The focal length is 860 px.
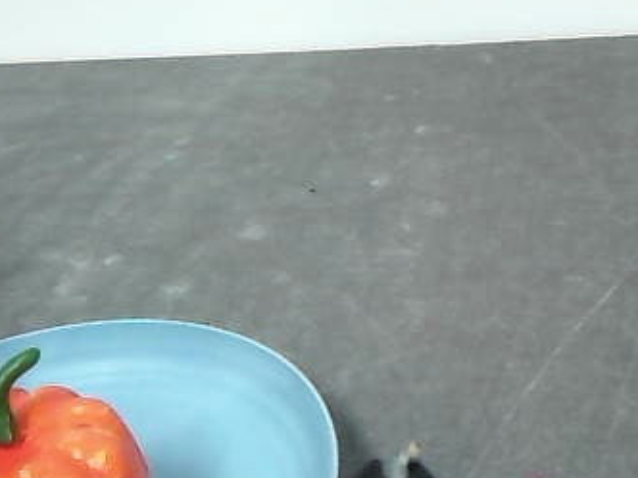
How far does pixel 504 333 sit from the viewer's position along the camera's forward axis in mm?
367

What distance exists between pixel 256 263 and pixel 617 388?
0.651 feet

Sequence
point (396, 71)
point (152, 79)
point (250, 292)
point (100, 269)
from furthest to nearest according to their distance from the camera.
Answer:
point (152, 79) > point (396, 71) > point (100, 269) > point (250, 292)

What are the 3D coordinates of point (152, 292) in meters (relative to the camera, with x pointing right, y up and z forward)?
(-0.082, -0.027, 0.436)

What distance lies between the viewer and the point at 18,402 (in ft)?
0.890

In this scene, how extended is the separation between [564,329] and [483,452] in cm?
8.4

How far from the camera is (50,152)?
0.626 metres

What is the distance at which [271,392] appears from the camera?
328 mm

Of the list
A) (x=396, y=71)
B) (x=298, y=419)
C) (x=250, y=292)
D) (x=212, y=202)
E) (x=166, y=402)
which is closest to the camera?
(x=298, y=419)

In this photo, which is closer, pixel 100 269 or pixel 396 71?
pixel 100 269

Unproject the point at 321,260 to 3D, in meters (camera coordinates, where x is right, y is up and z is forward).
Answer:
(0.001, -0.011, 0.445)

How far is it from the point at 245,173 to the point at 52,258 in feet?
0.429

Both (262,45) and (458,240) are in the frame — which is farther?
(262,45)

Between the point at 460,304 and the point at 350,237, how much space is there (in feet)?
0.298

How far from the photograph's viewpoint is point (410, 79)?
678mm

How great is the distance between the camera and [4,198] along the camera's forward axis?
1.841 feet

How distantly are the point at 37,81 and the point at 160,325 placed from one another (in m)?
0.485

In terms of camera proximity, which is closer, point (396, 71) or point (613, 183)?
point (613, 183)

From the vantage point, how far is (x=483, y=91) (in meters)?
0.637

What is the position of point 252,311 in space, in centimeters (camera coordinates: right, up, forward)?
(-3.1, -3.4, 41.0)

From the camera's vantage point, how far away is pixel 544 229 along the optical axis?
44.2 cm

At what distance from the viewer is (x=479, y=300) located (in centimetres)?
39.2

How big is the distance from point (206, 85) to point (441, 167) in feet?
0.882
